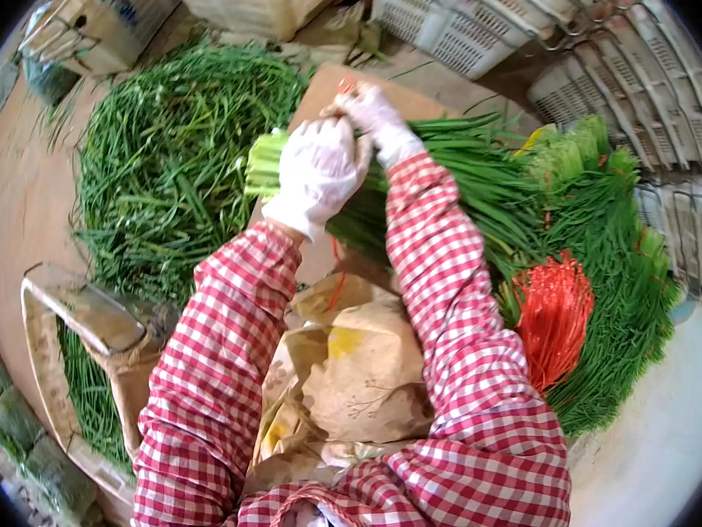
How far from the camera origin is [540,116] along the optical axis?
65.1 cm

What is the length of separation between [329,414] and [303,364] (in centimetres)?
7.3

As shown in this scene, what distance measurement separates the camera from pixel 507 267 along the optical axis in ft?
1.464

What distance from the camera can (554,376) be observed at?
426 millimetres

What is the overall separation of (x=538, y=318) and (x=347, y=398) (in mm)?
451

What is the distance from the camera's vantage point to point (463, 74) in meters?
0.631

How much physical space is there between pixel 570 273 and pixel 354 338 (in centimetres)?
47.1

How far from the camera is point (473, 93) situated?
2.152 ft

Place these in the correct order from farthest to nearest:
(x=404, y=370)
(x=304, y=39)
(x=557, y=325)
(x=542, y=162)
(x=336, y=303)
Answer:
1. (x=304, y=39)
2. (x=542, y=162)
3. (x=557, y=325)
4. (x=336, y=303)
5. (x=404, y=370)

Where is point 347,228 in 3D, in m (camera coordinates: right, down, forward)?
(-0.005, -0.046, 0.353)

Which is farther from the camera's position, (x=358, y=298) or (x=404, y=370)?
(x=358, y=298)

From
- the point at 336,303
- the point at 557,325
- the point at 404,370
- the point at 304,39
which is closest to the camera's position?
the point at 404,370

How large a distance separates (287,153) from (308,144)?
0.085 feet

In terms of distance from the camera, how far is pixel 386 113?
0.278 meters

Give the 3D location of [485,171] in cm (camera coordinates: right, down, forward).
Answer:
(19.3, -13.3, 33.6)

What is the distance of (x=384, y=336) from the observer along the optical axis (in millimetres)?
264

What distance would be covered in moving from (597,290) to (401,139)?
0.641m

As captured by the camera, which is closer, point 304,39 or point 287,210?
point 287,210

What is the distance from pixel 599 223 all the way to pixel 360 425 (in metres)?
0.672

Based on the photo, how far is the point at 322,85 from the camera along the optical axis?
0.373 meters

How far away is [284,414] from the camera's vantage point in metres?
0.361

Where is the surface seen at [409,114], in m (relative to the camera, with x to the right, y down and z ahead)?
(0.094, -0.242, 0.382)

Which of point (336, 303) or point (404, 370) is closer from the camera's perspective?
point (404, 370)
